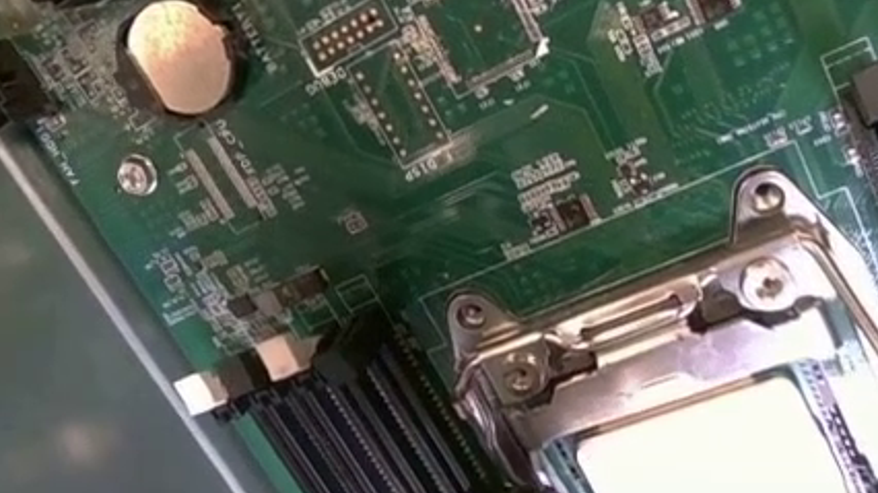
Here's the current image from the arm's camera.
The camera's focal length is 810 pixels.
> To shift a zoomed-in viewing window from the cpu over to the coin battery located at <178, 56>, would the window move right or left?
left
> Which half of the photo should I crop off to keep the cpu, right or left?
left
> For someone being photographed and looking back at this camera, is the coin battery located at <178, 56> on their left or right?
right
